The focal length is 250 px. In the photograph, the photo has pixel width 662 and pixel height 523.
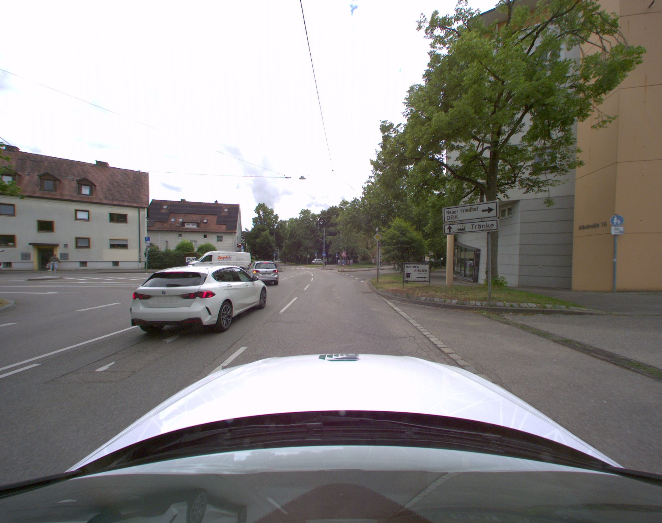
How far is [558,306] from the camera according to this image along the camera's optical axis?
20.9 ft

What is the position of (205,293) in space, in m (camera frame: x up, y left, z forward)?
(-0.64, 2.57, 4.89)

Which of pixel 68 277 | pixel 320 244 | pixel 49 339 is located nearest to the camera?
pixel 49 339

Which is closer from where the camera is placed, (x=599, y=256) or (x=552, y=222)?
(x=599, y=256)

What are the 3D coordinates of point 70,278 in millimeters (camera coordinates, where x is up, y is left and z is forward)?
(-1357, 19491, 18223)

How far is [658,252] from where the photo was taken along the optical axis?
928 cm

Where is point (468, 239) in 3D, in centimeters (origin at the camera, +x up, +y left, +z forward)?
(166, -1105, 2055)

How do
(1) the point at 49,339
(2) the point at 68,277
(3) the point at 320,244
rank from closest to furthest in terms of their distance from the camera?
1. (1) the point at 49,339
2. (2) the point at 68,277
3. (3) the point at 320,244

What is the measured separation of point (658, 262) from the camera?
9.29 metres

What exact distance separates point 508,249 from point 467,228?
9890mm

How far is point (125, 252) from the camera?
27.1m

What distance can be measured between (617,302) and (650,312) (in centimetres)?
133

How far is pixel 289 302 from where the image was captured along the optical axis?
9.24 meters

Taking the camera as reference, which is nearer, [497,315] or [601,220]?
[497,315]

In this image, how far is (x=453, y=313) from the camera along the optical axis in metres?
6.85

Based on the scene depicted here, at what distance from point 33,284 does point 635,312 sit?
2669 centimetres

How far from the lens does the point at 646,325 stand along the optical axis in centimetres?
492

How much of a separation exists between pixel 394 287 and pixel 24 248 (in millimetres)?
33574

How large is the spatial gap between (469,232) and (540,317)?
9.33ft

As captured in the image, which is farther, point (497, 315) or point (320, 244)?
point (320, 244)

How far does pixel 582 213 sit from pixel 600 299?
558cm

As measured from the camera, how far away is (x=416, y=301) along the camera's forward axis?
27.5ft

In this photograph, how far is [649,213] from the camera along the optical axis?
9.29 m
